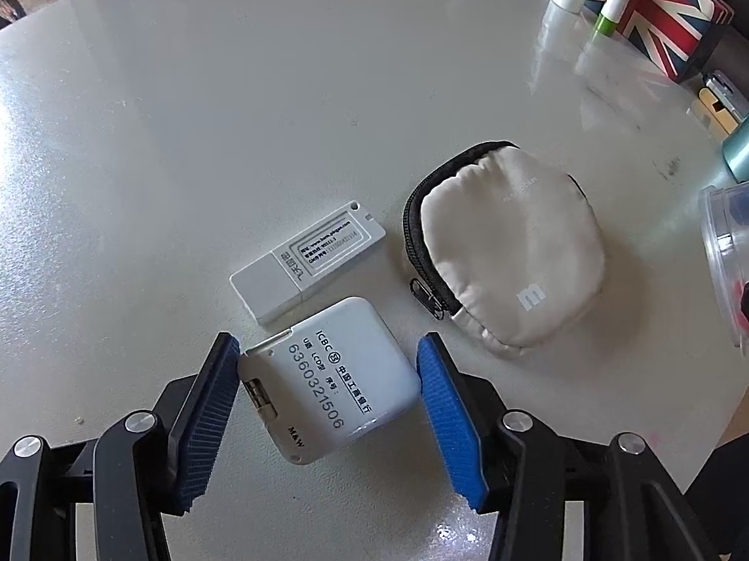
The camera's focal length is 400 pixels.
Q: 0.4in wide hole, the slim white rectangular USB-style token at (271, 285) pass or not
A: nope
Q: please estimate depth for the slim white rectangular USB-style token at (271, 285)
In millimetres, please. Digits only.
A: 137
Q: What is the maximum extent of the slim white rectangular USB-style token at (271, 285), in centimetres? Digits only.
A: 5.7
